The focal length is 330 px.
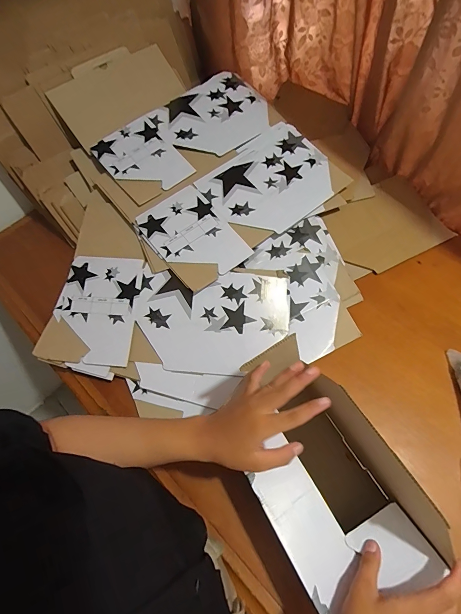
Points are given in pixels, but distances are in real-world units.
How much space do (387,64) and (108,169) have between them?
1.941 ft

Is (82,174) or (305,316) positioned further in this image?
(82,174)

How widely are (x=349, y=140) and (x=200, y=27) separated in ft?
1.620

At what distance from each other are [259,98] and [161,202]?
38.6 cm

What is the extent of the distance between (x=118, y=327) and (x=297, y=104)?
0.705 metres

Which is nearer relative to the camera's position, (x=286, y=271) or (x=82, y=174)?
(x=286, y=271)

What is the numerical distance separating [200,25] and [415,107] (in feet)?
1.953

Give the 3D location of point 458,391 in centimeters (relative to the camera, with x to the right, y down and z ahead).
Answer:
(38.0, 14.0, 54.4)

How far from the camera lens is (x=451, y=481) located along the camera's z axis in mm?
483

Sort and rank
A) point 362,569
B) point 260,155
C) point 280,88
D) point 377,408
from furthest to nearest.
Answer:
point 280,88 > point 260,155 > point 377,408 > point 362,569

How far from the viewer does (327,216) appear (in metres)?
0.687

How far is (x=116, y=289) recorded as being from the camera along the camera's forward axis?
61.8 cm

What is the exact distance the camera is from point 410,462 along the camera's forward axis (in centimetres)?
49.8

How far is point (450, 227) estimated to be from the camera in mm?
737

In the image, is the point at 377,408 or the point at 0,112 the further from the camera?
the point at 0,112

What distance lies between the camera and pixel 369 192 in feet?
2.411

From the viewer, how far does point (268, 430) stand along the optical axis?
1.124 ft

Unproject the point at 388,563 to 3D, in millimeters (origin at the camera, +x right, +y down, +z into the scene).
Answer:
(177, 287, 366)

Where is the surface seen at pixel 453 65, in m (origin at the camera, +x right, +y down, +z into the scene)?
(0.356, -0.385, 0.520)

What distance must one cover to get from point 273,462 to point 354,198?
59.1 cm

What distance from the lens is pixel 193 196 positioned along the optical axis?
66.3cm

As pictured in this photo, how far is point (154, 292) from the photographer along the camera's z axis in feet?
1.998

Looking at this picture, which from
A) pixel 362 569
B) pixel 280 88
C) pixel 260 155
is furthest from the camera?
pixel 280 88
